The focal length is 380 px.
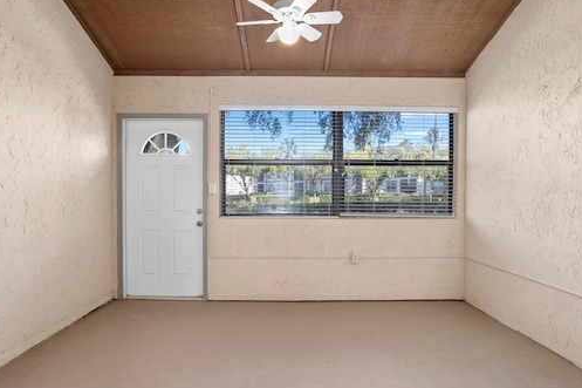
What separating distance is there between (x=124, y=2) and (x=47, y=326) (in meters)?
2.82

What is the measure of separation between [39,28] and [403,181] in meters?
3.72

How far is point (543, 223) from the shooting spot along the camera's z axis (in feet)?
10.00

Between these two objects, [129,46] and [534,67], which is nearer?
[534,67]

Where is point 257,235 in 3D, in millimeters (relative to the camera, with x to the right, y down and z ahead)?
(-384, 465, 4252)

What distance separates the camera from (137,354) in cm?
278

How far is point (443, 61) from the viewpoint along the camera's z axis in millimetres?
4135

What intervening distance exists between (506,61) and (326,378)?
3.20 metres

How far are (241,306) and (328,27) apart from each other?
2.94 meters

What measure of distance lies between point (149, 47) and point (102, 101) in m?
0.76

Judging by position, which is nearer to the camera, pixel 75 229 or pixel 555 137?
pixel 555 137

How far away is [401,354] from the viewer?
281 cm

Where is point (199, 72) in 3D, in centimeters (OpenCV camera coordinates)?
(-102, -135, 424)

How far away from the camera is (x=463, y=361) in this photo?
106 inches

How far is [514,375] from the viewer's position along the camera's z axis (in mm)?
2504

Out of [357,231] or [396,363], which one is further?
[357,231]

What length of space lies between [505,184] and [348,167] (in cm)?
157

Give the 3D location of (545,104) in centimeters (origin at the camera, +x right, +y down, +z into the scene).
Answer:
(202, -70, 307)

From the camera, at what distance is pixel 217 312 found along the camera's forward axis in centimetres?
381

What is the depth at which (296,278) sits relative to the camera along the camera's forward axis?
13.9 ft

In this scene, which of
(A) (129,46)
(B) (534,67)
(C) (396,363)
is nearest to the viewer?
(C) (396,363)

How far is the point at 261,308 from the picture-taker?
393cm

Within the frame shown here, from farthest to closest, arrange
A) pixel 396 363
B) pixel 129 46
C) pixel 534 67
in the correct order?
pixel 129 46 → pixel 534 67 → pixel 396 363
